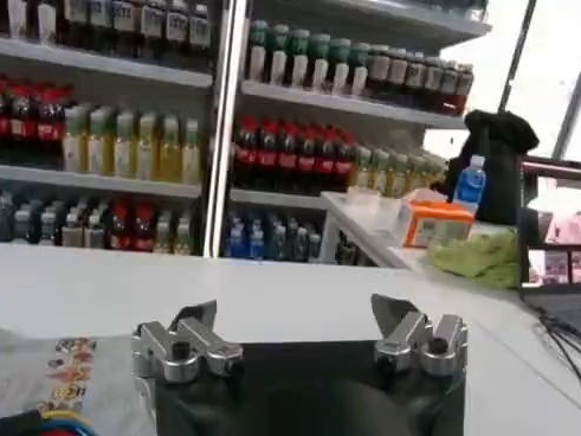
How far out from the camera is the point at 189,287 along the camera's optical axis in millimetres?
521

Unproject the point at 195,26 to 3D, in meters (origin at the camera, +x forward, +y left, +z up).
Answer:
(1.229, 0.297, 0.598)

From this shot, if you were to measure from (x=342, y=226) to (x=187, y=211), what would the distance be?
2.161 feet

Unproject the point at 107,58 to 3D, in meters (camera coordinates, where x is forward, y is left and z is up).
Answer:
(1.162, 0.546, 0.473)

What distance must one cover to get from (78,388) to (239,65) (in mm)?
1005

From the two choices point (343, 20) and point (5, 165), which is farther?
point (343, 20)

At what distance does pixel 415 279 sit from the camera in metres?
0.687

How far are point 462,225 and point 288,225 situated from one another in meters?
0.758

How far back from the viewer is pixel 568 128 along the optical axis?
7.442ft

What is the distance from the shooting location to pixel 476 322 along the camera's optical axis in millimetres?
563

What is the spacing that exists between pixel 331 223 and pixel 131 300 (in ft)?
2.807

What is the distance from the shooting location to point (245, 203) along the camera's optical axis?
5.201 ft

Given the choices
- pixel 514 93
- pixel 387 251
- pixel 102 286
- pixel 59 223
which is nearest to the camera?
pixel 102 286

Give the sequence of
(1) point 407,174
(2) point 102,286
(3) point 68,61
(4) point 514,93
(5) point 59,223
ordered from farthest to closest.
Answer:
1. (4) point 514,93
2. (1) point 407,174
3. (5) point 59,223
4. (3) point 68,61
5. (2) point 102,286

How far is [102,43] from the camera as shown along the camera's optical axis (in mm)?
1193

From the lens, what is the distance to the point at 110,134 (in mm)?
1256

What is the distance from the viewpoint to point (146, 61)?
48.46 inches

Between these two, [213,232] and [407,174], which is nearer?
[213,232]

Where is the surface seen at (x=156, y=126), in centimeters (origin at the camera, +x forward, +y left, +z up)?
(128.4, 43.9, 30.0)

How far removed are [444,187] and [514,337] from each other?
2.754 feet

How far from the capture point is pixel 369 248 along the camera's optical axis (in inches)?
37.69

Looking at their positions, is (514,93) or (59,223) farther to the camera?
(514,93)

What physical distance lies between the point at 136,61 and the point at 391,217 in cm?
90.5
